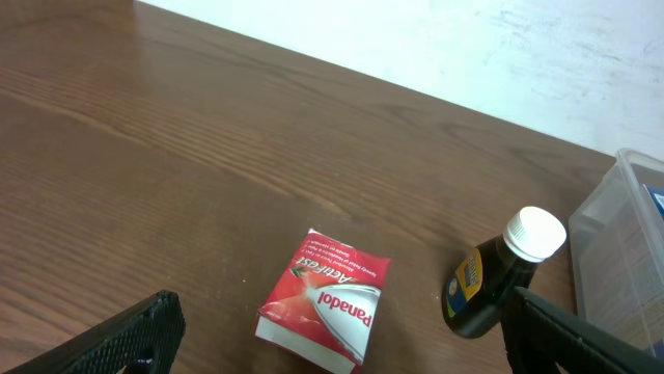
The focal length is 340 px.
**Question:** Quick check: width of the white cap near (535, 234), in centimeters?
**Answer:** 3.0 centimeters

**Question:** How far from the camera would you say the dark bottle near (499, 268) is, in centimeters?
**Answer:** 22.1 centimeters

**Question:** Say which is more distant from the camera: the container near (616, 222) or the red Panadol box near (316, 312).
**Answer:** The container

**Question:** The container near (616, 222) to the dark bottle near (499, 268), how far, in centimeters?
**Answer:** 16.7 centimeters

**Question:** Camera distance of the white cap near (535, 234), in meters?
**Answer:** 0.203 meters

